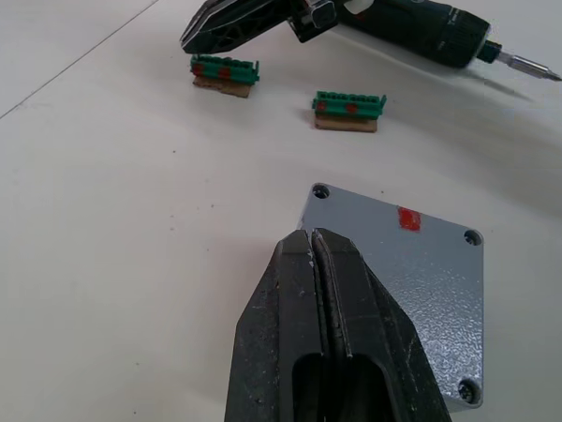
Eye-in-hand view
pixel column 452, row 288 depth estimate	0.143m
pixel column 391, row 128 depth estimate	0.266m
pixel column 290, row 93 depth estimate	0.273m
